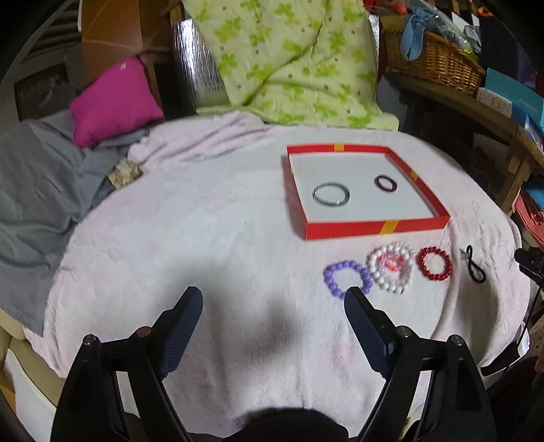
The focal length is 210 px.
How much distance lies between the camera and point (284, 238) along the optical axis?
0.299m

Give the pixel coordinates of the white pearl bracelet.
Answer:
(392,268)

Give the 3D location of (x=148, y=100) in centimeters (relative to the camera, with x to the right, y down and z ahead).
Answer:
(-47.1, -50.8, 57.3)

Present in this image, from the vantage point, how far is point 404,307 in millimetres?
205

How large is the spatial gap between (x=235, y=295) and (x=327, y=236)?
0.145 meters

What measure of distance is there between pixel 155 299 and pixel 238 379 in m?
0.152

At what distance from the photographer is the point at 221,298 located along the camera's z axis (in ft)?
0.785

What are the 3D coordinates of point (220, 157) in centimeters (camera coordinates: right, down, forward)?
(-13.8, -20.5, 53.0)

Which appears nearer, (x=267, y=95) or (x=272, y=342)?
(x=272, y=342)

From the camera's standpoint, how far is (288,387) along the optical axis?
16.9cm

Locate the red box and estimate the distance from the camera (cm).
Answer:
[374,227], 26.9 cm

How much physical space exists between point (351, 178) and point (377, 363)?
1.216 feet

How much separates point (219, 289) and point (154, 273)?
4.37 inches

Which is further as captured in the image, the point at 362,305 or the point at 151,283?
the point at 151,283

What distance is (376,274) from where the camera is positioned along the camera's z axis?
23.6cm

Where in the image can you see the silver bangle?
(332, 194)

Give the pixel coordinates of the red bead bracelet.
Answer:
(435, 264)

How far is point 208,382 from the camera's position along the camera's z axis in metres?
0.174

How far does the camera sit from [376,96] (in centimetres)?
79.2

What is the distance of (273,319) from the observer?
0.218 metres

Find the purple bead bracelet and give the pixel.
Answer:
[347,279]

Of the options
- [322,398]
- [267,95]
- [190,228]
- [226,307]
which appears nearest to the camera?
[322,398]

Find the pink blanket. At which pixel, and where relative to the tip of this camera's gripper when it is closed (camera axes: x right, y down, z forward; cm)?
(211, 238), offset (-9.2, -2.7, 17.9)
